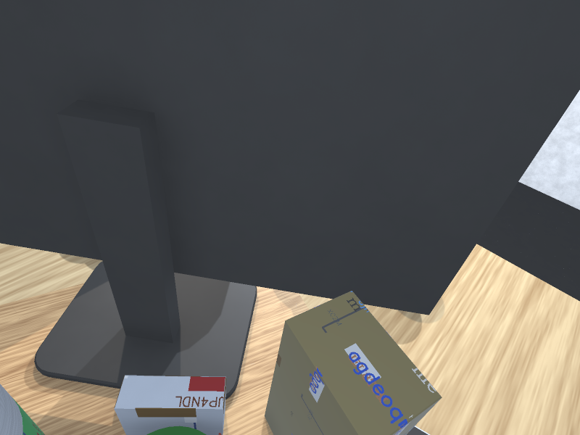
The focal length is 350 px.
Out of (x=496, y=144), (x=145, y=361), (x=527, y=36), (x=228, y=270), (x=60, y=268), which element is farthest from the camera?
(x=60, y=268)

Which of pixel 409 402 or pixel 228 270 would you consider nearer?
pixel 409 402

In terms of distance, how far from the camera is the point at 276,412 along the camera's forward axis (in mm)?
328

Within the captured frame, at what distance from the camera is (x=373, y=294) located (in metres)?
0.355

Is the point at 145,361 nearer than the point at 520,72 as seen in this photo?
No

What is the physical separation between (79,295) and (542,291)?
67.9 centimetres

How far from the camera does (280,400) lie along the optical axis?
308mm

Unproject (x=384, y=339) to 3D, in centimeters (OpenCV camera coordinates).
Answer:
(6.8, 8.8, 25.2)

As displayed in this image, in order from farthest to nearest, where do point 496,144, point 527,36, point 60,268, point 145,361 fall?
point 60,268 > point 145,361 > point 496,144 > point 527,36

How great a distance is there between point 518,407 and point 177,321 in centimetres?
41.1

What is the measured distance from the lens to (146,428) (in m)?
0.322

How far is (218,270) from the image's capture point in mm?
355

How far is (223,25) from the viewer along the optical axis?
21.2cm

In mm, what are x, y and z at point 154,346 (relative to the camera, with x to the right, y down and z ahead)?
(-154, 146, 399)

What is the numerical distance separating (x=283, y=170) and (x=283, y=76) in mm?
71

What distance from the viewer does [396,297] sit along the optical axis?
0.354 metres

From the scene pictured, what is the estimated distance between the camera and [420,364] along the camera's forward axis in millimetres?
438

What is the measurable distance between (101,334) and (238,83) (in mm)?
333

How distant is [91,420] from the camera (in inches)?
13.57

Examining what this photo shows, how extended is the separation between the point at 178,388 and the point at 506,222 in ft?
7.972

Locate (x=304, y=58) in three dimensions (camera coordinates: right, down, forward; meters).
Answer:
(0.009, -0.099, 0.219)

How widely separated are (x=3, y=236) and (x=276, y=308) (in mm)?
313
